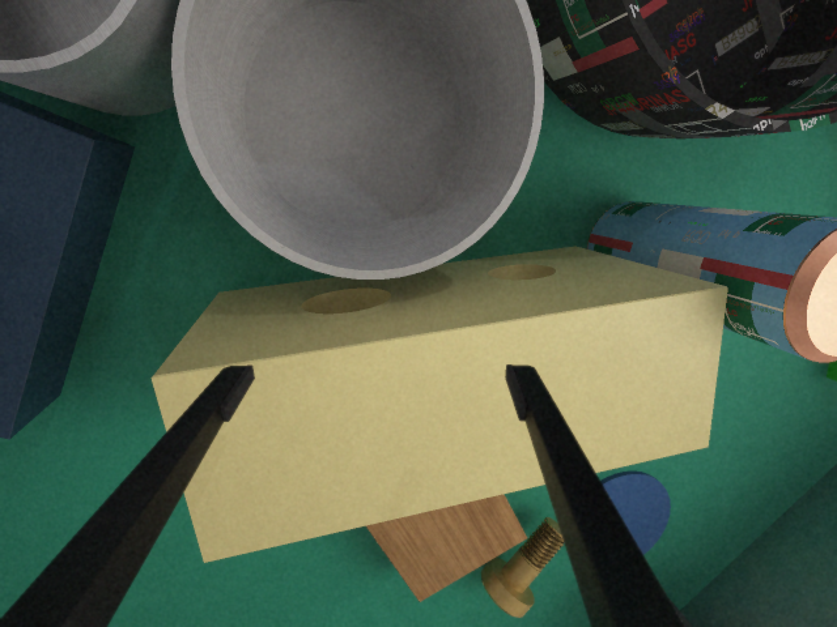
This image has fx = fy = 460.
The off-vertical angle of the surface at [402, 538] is 90°.
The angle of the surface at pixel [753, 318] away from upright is 0°.
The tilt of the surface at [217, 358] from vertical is 0°.
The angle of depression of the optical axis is 69°.
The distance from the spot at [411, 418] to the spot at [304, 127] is 6 inches.
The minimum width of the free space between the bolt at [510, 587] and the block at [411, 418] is 4 inches.
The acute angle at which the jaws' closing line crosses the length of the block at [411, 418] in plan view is 5°.
